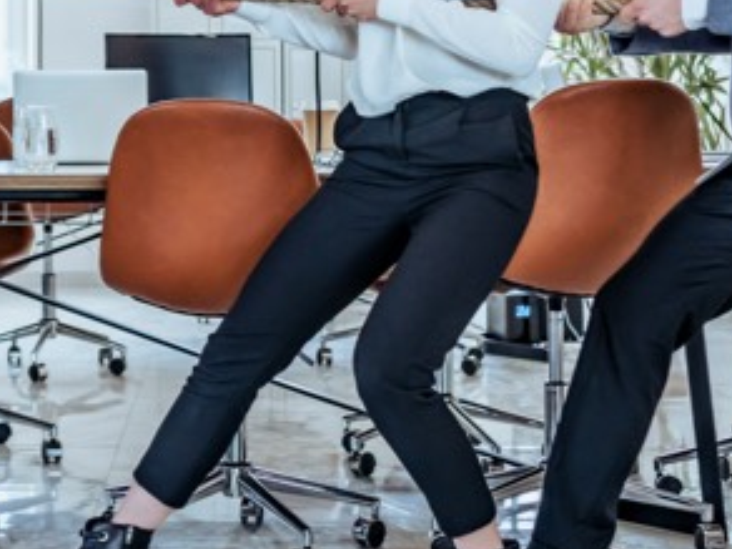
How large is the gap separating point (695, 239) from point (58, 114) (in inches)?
110

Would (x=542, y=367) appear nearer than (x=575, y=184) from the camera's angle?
No

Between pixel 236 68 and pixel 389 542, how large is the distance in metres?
3.69

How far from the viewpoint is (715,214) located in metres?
3.03

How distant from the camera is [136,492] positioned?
125 inches

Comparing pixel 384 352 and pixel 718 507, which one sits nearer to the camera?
pixel 384 352

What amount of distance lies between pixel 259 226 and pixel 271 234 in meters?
0.04

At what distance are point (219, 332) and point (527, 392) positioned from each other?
328 cm

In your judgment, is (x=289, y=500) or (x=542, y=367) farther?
(x=542, y=367)

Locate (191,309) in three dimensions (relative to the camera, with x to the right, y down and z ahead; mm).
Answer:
(-357, 73, 3841)

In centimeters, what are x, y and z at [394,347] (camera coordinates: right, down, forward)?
(4, 11, 298)

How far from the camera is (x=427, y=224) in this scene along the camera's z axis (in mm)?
3006

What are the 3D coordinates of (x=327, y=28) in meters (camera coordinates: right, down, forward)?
(-0.07, -0.43, 3.33)

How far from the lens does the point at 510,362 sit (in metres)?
7.18

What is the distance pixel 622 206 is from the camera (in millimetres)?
3937

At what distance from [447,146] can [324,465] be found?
197cm

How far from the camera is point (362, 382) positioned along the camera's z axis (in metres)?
3.01

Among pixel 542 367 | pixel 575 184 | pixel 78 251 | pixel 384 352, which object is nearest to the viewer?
pixel 384 352

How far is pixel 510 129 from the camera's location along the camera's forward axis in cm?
304

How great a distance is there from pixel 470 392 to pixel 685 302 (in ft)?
10.7

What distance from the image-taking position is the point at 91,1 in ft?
34.9

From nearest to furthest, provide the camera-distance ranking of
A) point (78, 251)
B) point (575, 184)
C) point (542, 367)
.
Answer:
point (575, 184)
point (542, 367)
point (78, 251)

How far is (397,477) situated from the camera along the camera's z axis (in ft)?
15.6
